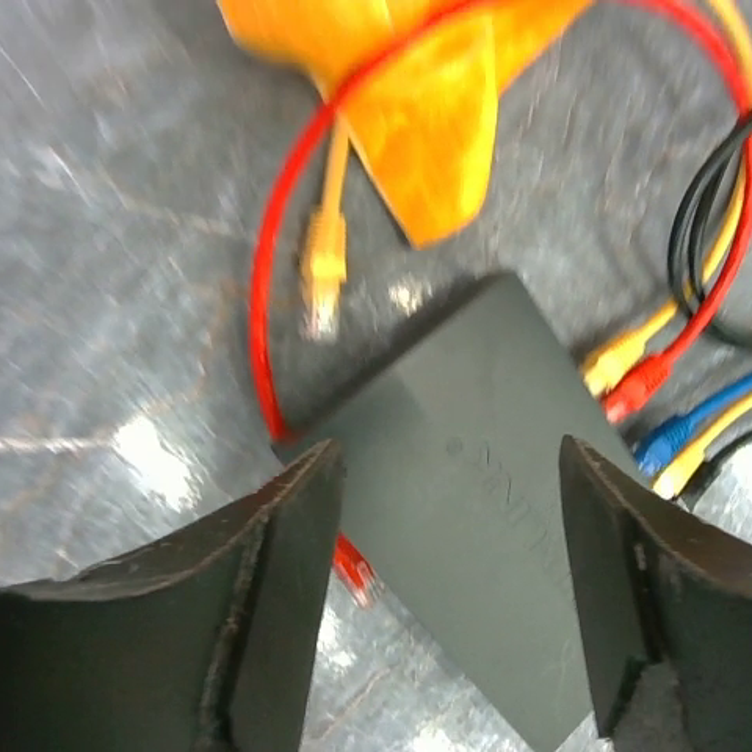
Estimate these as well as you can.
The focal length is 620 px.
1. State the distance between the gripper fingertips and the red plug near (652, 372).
12.3 cm
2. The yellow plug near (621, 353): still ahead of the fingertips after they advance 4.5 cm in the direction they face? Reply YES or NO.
YES
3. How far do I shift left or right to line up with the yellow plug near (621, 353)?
6.6 cm to the right
